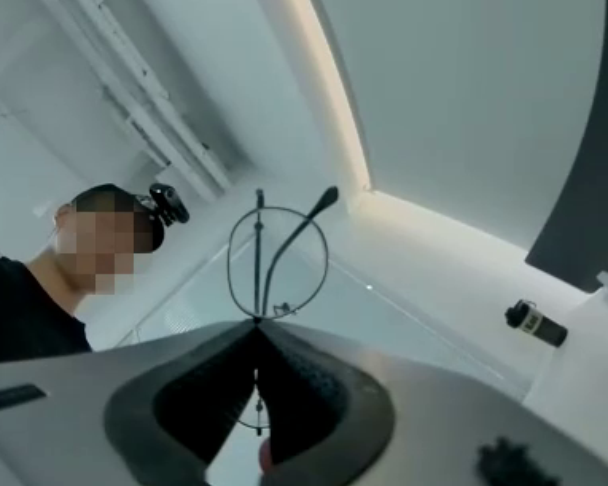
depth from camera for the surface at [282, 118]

Close to 97.2 centimetres.

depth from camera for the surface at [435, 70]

Close to 52.4 centimetres.

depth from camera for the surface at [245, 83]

Close to 92.1 centimetres.

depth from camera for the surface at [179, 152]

Close to 146.1 centimetres.

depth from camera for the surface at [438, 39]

Close to 44.3 centimetres.

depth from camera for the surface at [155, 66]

Close to 108.8 centimetres.

